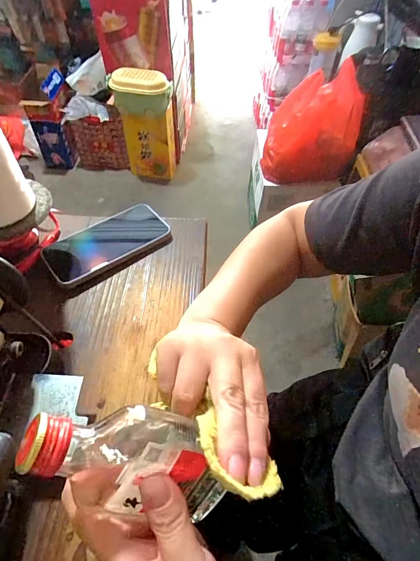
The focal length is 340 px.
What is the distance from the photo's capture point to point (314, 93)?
105.3 cm

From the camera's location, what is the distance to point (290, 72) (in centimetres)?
160.5

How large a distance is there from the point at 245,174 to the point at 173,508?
1754 millimetres

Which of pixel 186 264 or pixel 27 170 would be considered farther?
pixel 27 170

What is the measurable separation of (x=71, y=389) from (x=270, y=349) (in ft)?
2.932

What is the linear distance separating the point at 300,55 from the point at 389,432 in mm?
1664

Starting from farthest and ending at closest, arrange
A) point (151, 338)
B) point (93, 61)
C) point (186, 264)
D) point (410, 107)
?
point (93, 61)
point (410, 107)
point (186, 264)
point (151, 338)

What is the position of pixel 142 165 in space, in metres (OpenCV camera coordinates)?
(-0.338, -0.572, 1.698)

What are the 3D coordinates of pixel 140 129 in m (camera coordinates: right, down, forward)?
(-0.310, -0.674, 1.520)

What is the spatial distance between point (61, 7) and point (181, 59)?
600mm

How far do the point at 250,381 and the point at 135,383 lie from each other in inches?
5.36

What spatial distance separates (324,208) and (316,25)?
1.518 meters

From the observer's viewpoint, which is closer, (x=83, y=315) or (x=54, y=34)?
(x=83, y=315)

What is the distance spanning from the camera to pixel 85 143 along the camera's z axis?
1.655m

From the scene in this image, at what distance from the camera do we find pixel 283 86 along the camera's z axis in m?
1.670

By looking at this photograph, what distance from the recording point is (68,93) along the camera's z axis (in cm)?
148.9

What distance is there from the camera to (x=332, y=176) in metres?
1.201

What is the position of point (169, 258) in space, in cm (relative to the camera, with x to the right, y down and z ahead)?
(-5.1, -2.7, 43.1)

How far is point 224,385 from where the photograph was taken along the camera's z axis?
229 mm

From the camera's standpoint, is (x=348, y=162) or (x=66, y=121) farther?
(x=66, y=121)

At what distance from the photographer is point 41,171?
5.637ft

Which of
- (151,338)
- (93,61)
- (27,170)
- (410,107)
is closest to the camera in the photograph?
(151,338)

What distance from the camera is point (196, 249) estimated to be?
1.452 ft
